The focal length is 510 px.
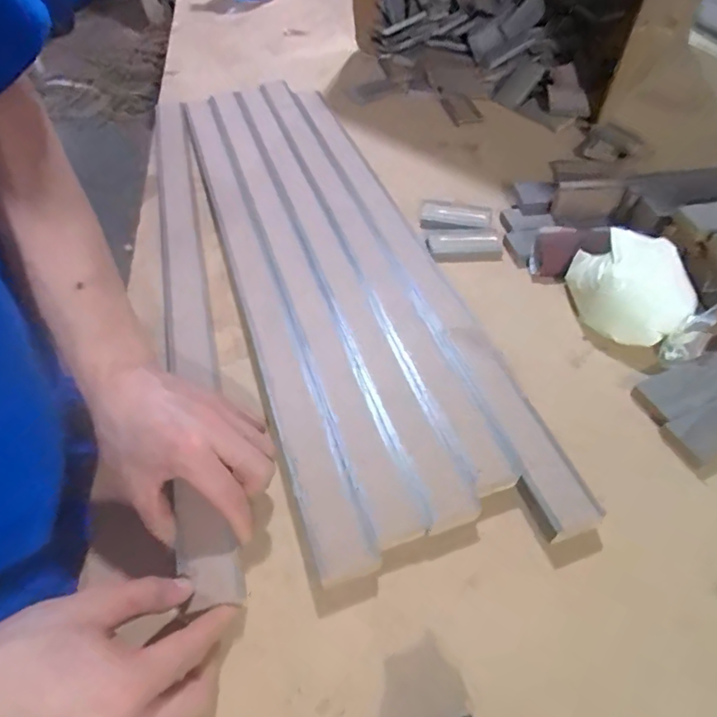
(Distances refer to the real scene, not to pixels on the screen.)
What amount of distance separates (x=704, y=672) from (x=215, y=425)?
34.6cm

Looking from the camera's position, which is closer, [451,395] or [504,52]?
[451,395]

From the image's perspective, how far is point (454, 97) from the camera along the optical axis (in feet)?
2.531

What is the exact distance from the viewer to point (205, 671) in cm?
29.6

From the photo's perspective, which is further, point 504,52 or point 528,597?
point 504,52

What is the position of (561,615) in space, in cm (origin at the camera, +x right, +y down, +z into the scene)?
(13.5, 17.2, 34.0)

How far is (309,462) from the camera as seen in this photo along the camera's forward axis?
40.6 cm

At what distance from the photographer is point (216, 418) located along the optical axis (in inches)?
13.94

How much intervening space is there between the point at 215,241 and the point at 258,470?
1.051 feet

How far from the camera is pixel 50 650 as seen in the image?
25.3 centimetres

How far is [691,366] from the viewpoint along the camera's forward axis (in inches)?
18.23

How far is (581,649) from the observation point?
32.5 centimetres

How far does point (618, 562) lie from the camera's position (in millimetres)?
362

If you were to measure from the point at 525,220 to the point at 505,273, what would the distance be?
0.257 ft

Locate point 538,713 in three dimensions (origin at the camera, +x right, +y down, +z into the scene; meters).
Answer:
(0.108, 0.212, 0.305)

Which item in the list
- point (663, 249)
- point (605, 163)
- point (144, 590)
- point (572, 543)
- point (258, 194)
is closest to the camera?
point (144, 590)

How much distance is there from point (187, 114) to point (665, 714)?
2.713ft

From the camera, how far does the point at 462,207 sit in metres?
0.618

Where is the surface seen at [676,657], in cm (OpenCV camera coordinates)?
(19.9, 18.7, 31.8)

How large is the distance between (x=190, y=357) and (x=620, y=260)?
0.407m

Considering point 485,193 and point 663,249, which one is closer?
point 663,249

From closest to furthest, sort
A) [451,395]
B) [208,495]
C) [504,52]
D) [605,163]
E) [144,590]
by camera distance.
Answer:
1. [144,590]
2. [208,495]
3. [451,395]
4. [605,163]
5. [504,52]

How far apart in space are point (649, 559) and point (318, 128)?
2.092 ft
